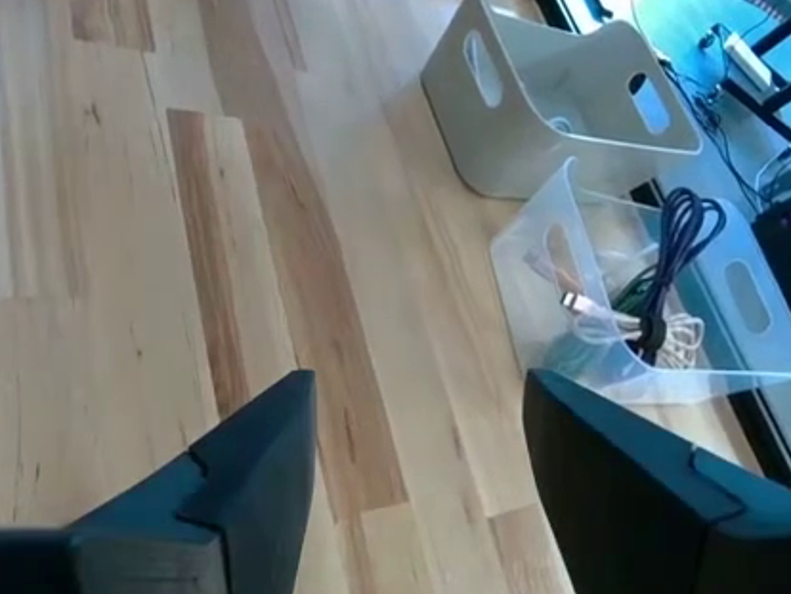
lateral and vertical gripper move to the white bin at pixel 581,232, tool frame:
0.106 m right / 0.037 m down
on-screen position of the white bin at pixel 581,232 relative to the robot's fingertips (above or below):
above
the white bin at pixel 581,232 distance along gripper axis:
0.239 m
